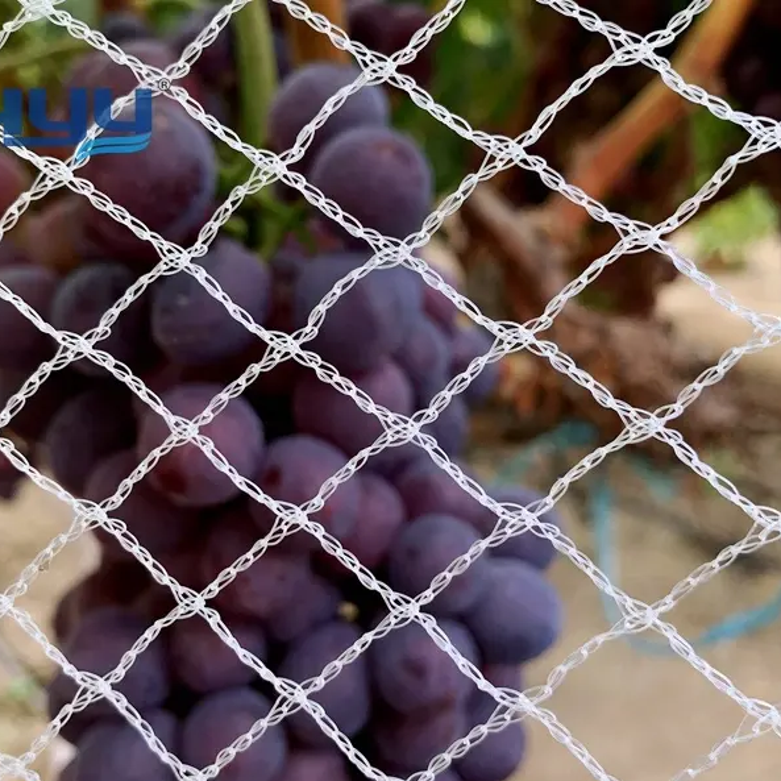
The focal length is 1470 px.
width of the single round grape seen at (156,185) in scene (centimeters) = 2.4
